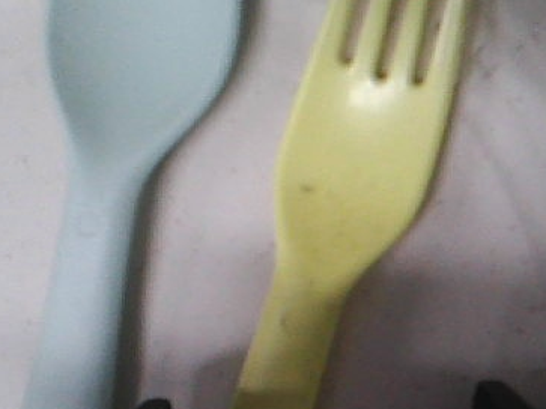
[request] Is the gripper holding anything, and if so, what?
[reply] No, nothing
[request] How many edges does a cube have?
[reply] Twelve
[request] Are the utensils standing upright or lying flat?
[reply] Lying flat
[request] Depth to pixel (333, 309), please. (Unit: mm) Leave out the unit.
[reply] 115
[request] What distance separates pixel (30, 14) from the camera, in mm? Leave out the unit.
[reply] 130
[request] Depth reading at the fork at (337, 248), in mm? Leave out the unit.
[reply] 113
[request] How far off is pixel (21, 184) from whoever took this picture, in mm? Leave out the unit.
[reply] 133
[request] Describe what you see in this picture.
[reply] A pale blue spoon and a yellow fork lie side by side on a light, slightly marked surface, with small dark tips showing at the bottom edge.
